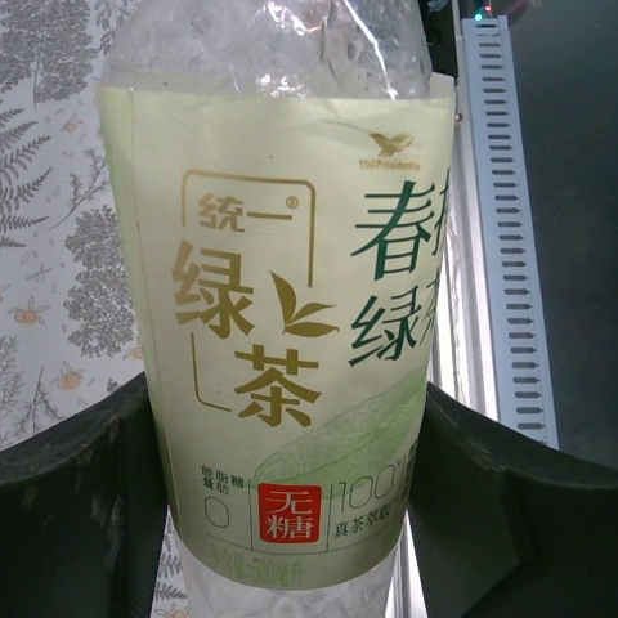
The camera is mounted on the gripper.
How wide is the yellow-green label where the fingers would close on it? -> 0.053m
the depth at the yellow-green label? -> 0.070m
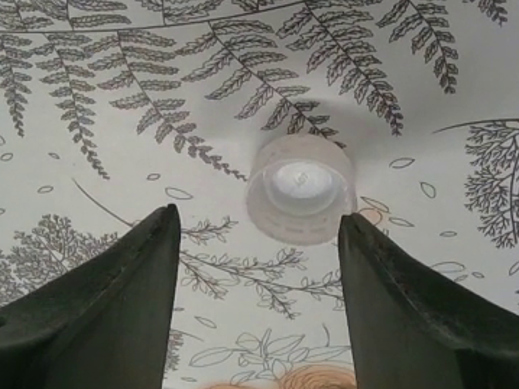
How wide is the white bottle cap at pixel (301, 182) where the fingers would close on it? -> 0.029m
the depth at the white bottle cap at pixel (301, 182)? -> 0.159m
